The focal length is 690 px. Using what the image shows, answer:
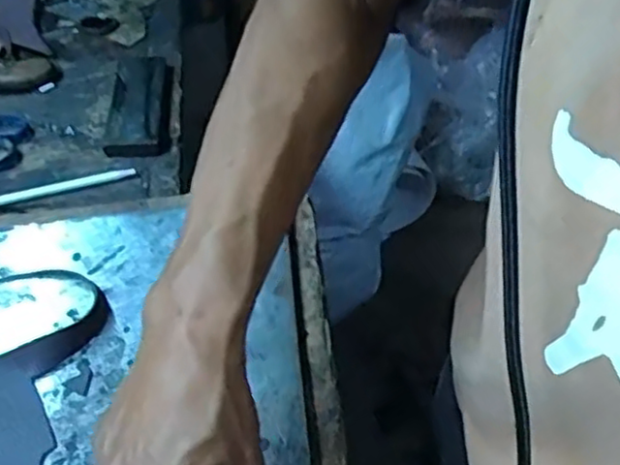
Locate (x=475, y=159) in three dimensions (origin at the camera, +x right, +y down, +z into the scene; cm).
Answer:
(38.5, -17.0, 160.6)

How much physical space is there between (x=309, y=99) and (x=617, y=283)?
195 millimetres

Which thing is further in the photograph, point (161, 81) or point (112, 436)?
point (161, 81)

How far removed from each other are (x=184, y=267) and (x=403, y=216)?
4.435 ft

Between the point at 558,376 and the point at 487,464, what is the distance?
0.119m

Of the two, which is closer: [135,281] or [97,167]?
[135,281]

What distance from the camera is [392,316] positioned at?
4.975 ft

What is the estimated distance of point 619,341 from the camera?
0.224 meters

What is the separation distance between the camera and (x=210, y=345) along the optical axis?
315mm

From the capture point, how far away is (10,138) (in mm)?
647

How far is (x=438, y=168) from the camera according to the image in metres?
1.666

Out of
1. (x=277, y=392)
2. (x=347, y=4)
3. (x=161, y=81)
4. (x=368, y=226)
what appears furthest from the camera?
(x=368, y=226)

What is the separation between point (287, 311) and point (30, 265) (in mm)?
198

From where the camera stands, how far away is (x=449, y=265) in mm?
1609

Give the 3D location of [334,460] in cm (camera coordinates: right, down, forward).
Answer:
(1.5, 13.9, 41.9)

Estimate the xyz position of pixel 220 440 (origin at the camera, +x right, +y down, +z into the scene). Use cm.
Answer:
(-4.0, 9.3, 30.8)

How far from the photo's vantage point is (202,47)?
120.0 centimetres

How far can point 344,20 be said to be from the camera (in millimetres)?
369

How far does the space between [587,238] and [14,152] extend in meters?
0.562

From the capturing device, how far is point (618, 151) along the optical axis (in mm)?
198

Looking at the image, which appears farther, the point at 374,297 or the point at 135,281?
the point at 374,297

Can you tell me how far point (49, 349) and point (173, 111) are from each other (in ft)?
1.002

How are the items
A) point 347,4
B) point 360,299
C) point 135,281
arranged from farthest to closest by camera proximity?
point 360,299 → point 135,281 → point 347,4
